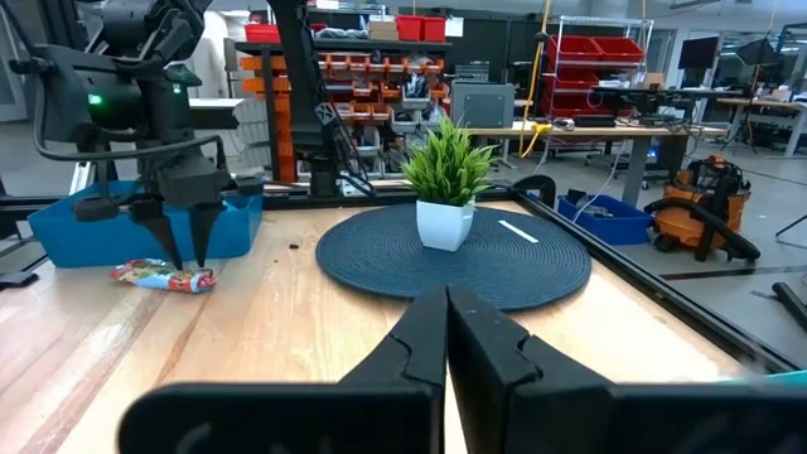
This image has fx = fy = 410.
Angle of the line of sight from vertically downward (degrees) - 67°
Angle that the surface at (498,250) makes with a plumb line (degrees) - 88°
